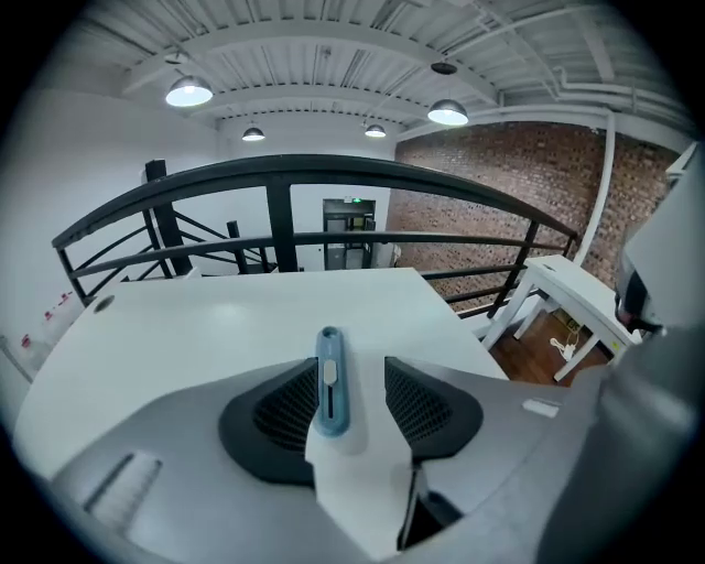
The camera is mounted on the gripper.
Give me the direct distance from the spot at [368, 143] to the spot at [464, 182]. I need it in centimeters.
650.5 centimeters

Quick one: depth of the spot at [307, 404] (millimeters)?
84 millimeters

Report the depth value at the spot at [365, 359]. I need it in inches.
7.1 inches

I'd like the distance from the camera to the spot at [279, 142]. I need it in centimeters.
425.0 centimeters

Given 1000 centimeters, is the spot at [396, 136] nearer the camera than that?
yep

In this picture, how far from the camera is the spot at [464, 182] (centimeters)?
47.3 centimeters

